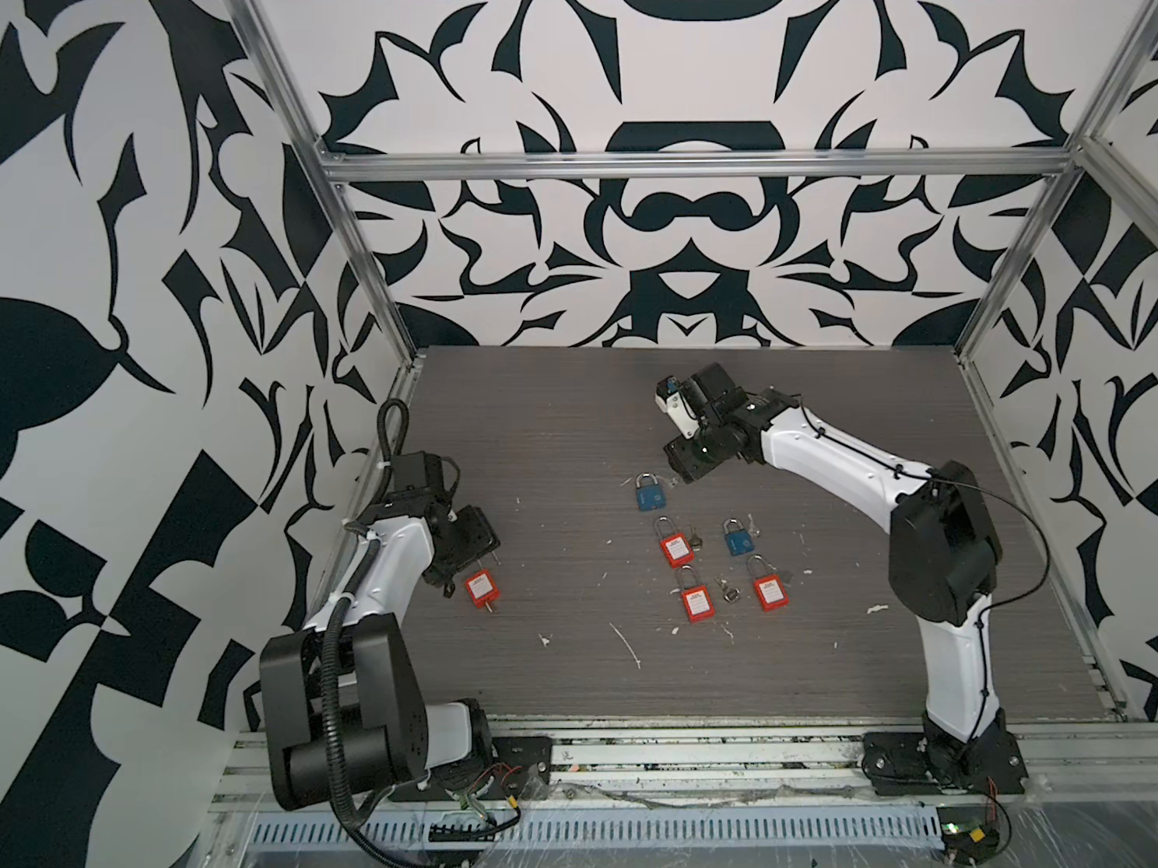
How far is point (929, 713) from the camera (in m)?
0.666
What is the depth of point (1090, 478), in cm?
92.8
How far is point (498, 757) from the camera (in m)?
0.759
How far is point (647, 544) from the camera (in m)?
0.962
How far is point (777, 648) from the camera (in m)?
0.857
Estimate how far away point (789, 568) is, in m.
0.934
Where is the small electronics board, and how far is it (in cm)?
(967, 829), 72.2 cm
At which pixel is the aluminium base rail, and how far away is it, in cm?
(957, 765), 65.4 cm
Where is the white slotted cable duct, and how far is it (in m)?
(876, 827), 0.717 m
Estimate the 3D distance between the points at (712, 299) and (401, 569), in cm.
81.3
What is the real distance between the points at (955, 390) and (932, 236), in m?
0.318
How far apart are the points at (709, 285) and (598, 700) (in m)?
0.763
